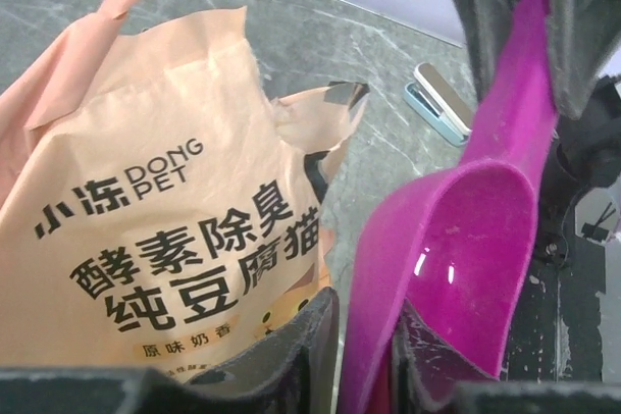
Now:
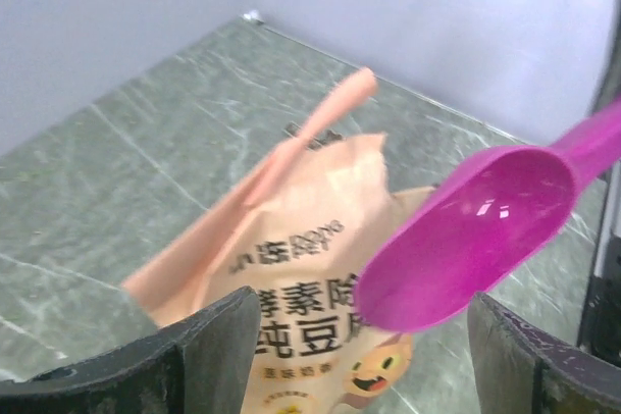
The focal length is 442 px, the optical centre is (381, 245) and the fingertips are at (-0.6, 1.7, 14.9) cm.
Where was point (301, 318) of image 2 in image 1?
[175, 277]
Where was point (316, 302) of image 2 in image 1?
[189, 253]
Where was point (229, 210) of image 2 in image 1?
out of view
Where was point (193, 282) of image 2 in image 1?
out of view
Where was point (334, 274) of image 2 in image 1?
[208, 213]
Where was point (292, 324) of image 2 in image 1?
[164, 287]
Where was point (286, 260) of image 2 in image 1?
[125, 204]
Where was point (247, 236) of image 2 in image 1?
[46, 177]
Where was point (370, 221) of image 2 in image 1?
[244, 135]
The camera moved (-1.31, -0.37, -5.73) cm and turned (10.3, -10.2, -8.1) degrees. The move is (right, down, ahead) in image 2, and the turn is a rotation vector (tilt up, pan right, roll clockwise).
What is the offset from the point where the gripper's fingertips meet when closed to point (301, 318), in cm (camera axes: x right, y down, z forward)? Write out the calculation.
In image 1: (175, 277)
Lens distortion: small
With the camera's turn undone = (175, 277) rotated by (-10.3, 10.2, 8.1) degrees = (253, 331)
Shift in x = 253 − 301 = -48 px
Pixels from centre = 253 − 381 = -128 px
Depth = (focal length × move right − pixels from centre × move ahead) ÷ shift = (442 × (-1.31) − (-128) × (-5.73)) ÷ (-48) = (-579.02 − 733.44) ÷ (-48) = -1312.46 ÷ (-48) = 27.3 cm
Right of the camera = (x − centre x) × depth ÷ focal length = (301 − 381) × 27.3 ÷ 442 = -4.9 cm
Down from the camera = (y − centre y) × depth ÷ focal length = (318 − 245) × 27.3 ÷ 442 = 4.5 cm
From the fingertips = (right, down, depth) − fingertips = (-4.9, 4.5, 27.3) − (-0.6, 1.7, 14.9) = (-4.3, 2.8, 12.4) cm
Between the fingers? no
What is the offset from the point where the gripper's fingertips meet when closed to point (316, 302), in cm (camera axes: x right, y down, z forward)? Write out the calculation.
In image 1: (189, 253)
Lens distortion: small
With the camera's turn undone = (189, 253) rotated by (-10.3, 10.2, 8.1) degrees = (270, 310)
Shift in x = 270 − 316 = -46 px
Pixels from centre = 270 − 381 = -111 px
Depth = (focal length × move right − pixels from centre × move ahead) ÷ shift = (442 × (-1.31) − (-111) × (-5.73)) ÷ (-46) = (-579.02 − 636.03) ÷ (-46) = -1215.05 ÷ (-46) = 26.4 cm
Right of the camera = (x − centre x) × depth ÷ focal length = (316 − 381) × 26.4 ÷ 442 = -3.9 cm
Down from the camera = (y − centre y) × depth ÷ focal length = (302 − 245) × 26.4 ÷ 442 = 3.4 cm
From the fingertips = (right, down, depth) − fingertips = (-3.9, 3.4, 26.4) − (-0.6, 1.7, 14.9) = (-3.3, 1.7, 11.5) cm
Between the fingers? no
